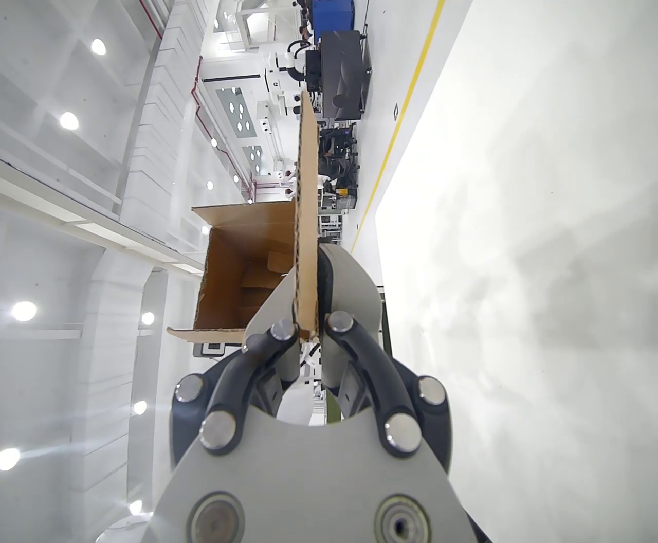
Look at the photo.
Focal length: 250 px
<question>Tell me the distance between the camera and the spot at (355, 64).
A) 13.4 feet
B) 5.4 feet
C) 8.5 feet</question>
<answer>C</answer>
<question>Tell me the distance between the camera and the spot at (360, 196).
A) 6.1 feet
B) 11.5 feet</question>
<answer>B</answer>
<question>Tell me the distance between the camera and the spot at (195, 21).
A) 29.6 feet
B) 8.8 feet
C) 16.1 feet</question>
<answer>C</answer>
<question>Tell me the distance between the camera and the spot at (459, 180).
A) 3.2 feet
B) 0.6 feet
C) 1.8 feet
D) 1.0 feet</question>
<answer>D</answer>
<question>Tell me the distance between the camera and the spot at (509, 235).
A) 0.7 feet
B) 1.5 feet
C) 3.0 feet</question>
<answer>A</answer>
